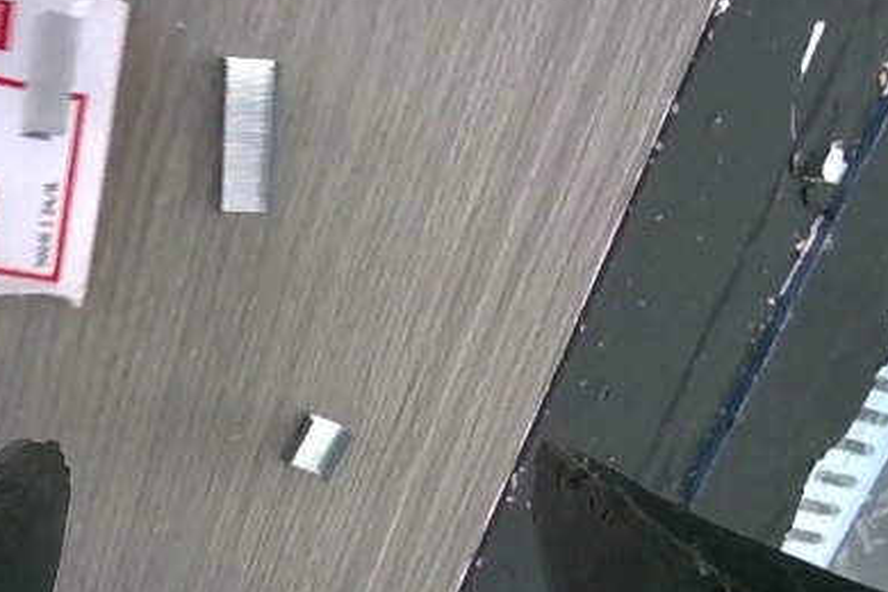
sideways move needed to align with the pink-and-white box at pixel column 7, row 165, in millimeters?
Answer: Probably 62 mm left.
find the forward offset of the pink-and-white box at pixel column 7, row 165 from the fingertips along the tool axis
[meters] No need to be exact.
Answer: 0.07 m along the approach axis.
